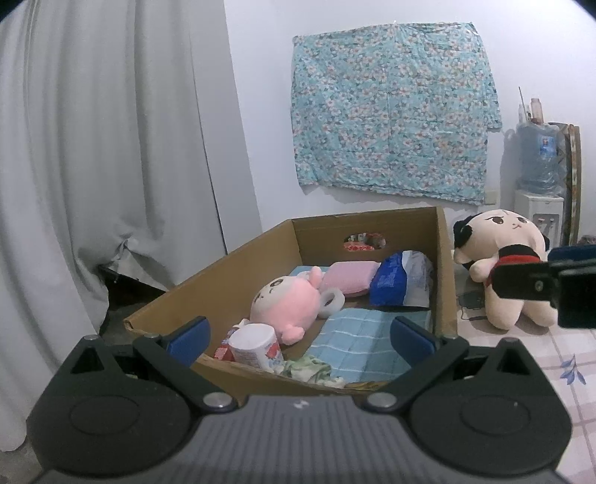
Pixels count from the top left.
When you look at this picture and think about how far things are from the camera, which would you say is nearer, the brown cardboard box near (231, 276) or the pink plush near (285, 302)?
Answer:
the pink plush
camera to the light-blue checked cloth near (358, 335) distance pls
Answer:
approx. 0.3 m
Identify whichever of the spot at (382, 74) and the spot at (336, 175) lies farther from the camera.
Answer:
the spot at (336, 175)
